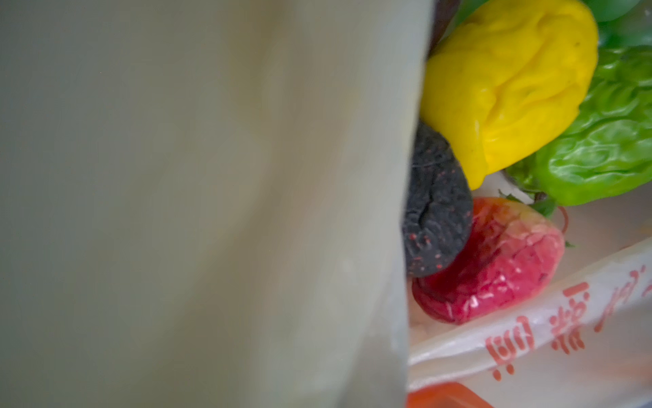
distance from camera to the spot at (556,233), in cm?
11.4 cm

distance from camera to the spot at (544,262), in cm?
11.0 cm

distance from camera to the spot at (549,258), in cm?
11.0 cm

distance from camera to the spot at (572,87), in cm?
9.1 cm

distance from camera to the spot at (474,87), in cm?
8.9 cm

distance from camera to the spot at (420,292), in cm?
12.0 cm

